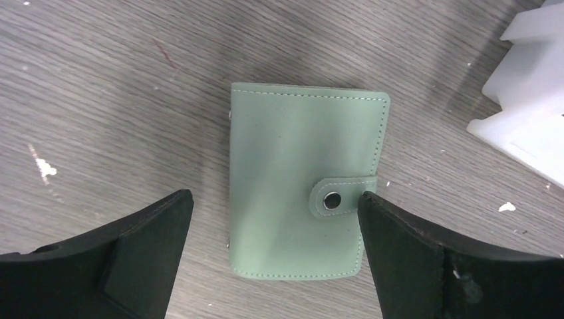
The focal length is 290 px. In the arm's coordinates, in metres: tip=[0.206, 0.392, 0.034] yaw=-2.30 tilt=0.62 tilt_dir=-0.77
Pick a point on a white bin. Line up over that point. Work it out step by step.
White bin: pixel (521, 131)
Going straight down, the gripper lands at: (272, 197)
Gap right in the image ≈ 0.109 m
Gap up in the image ≈ 0.037 m
Image right, in the arm's axes = (cos(yaw), sin(yaw)) = (cos(-2.30), sin(-2.30)) = (-0.666, -0.746)
Image up, in the arm's axes = (-sin(yaw), cos(yaw)) = (0.746, -0.666)
Move = gap right × image right + gap up × image up = 0.109 × (-0.666, -0.746) + 0.037 × (0.746, -0.666) = (-0.045, -0.106) m
New position = tip + move = (0.206, 0.392) + (-0.045, -0.106) = (0.161, 0.286) m
Distance to move = √((-0.045)² + (-0.106)²) = 0.115 m
Lined up already (within 0.02 m)? 0.115 ≥ 0.02, so no
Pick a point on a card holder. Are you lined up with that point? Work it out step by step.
Card holder: pixel (308, 129)
Going straight down, the gripper lands at: (272, 197)
Gap right in the image ≈ 0.016 m
Gap up in the image ≈ 0.036 m
Image right, in the arm's axes = (cos(yaw), sin(yaw)) = (cos(-2.30), sin(-2.30)) = (-0.666, -0.746)
Image up, in the arm's axes = (-sin(yaw), cos(yaw)) = (0.746, -0.666)
Move = gap right × image right + gap up × image up = 0.016 × (-0.666, -0.746) + 0.036 × (0.746, -0.666) = (0.016, -0.036) m
New position = tip + move = (0.206, 0.392) + (0.016, -0.036) = (0.222, 0.356) m
Distance to move = √(0.016² + (-0.036)²) = 0.039 m
Lined up (within 0.02 m)? 0.039 ≥ 0.02, so no
